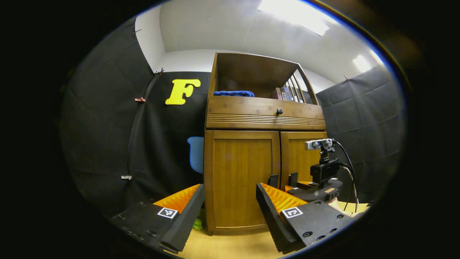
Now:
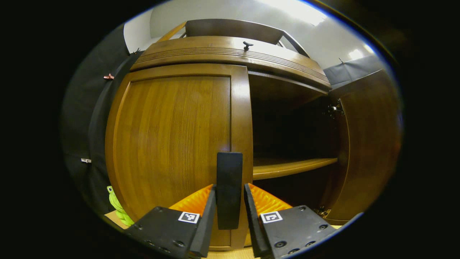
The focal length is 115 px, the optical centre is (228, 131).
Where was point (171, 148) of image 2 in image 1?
[249, 172]
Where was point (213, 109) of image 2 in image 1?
[266, 154]
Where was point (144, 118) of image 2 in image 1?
[233, 159]
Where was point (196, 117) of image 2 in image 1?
[259, 158]
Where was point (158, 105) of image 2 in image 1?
[241, 153]
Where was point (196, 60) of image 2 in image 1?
[254, 127]
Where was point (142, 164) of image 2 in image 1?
[233, 180]
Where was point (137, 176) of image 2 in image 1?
[229, 186]
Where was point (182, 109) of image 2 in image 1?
[253, 155]
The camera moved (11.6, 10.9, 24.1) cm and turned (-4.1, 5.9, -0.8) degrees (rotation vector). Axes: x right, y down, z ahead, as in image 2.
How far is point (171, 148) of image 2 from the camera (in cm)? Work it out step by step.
In image 1: (249, 172)
Lens distortion: too large to triangulate
Depth by eye ≈ 15.4 cm
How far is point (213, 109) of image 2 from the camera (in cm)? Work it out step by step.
In image 1: (266, 154)
Lens distortion: too large to triangulate
Depth by eye ≈ 17.0 cm
